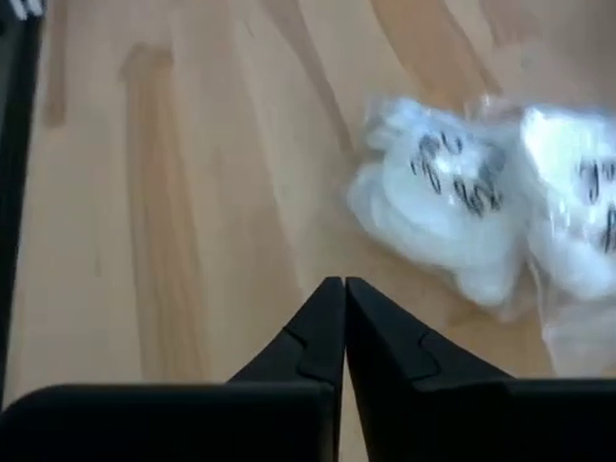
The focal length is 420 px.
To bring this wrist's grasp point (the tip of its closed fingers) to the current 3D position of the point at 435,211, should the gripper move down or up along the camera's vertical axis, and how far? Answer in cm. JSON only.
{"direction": "up", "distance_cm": 2.5}

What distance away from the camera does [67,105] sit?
0.268 m

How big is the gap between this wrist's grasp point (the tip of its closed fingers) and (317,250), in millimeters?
86

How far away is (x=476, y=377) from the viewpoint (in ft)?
0.188

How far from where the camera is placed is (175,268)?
0.660ft

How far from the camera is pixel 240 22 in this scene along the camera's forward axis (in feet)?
0.921

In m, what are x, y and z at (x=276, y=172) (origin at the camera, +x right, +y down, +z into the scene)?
(-0.016, -0.030, 0.218)

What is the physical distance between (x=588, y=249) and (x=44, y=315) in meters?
0.233

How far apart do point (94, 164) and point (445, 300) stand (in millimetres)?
204

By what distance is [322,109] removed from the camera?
234 millimetres

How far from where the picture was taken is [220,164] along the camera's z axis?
227mm

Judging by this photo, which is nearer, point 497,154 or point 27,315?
point 497,154

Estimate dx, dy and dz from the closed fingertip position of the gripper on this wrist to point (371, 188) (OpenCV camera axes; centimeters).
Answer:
(1.5, -3.6, 6.5)

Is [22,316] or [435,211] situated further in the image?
[22,316]

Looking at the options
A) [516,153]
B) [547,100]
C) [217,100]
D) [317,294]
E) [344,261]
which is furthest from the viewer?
[217,100]

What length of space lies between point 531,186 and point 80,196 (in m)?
0.223

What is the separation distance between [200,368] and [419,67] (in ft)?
0.646

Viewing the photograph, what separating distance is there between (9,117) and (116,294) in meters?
0.162

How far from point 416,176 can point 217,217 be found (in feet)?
0.330

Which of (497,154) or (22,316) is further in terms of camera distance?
(22,316)

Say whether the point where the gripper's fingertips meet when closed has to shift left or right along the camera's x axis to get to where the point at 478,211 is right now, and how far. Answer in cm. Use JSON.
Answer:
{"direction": "right", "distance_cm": 5.4}

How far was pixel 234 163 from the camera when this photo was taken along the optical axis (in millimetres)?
225

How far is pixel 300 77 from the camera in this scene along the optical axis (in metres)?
0.248

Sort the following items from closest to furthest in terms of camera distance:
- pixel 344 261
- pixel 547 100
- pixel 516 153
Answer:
1. pixel 516 153
2. pixel 344 261
3. pixel 547 100

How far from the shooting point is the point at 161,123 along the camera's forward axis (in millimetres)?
248

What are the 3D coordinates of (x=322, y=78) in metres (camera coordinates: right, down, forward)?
(0.009, -0.089, 0.245)

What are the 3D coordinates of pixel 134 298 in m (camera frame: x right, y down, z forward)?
(-0.082, 0.032, 0.197)
